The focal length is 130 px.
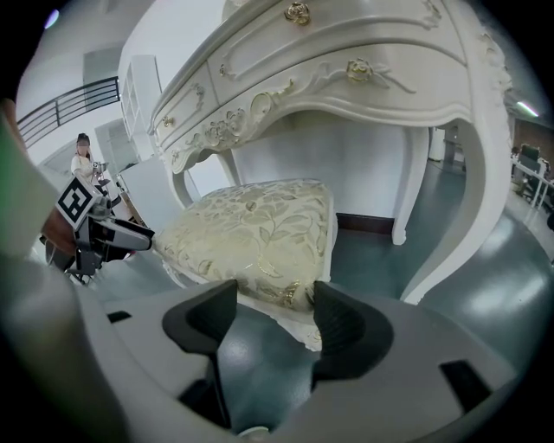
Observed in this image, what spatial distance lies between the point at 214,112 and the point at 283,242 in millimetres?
292

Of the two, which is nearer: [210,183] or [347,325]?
[347,325]

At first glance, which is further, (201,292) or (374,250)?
(374,250)

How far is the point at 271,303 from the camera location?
0.088m

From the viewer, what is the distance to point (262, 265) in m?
0.101

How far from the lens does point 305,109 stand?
0.142 meters

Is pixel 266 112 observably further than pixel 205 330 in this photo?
Yes

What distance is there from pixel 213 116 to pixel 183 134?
13.4cm

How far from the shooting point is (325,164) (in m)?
0.540

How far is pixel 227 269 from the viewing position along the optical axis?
0.344ft

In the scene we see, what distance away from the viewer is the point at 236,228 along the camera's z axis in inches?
5.06

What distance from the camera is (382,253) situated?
47.5 cm

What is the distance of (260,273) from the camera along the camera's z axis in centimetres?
9.8

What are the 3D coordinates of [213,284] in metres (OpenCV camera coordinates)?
(-0.041, 0.043, 0.078)

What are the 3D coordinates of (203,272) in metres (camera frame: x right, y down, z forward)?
(-0.067, 0.049, 0.110)

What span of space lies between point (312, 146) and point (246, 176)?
463 millimetres

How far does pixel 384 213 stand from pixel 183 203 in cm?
94.0

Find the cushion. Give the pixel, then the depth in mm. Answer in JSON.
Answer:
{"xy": [252, 234], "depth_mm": 120}
